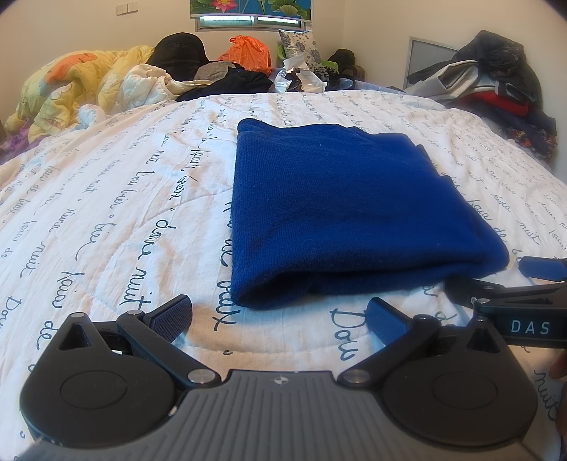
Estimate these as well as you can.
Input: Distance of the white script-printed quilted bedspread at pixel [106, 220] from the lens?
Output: Looks like 21.1 cm.
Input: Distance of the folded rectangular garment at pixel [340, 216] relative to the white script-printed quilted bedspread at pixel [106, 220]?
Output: They're about 20.8 cm apart.
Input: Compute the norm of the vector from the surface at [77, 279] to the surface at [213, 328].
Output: Looks like 11.9 cm.
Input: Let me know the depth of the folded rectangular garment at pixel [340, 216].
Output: 17.3 cm or so.
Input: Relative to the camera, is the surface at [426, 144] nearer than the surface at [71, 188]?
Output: no
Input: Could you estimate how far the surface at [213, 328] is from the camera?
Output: The camera is 13.9 cm from the surface at [213, 328].
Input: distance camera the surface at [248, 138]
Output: Somewhere near 25.1 cm.
